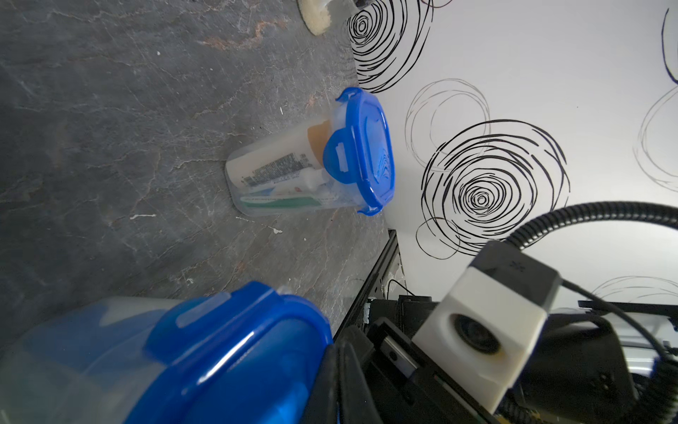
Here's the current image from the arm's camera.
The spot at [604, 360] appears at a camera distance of 14.1 cm.
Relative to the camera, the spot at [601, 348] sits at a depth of 14.5 cm.
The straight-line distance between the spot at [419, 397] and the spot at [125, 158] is 23.6 cm.
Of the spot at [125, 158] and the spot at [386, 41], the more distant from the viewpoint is the spot at [386, 41].
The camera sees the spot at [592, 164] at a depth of 48.9 cm.
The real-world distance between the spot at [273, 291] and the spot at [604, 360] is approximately 20.0 cm.
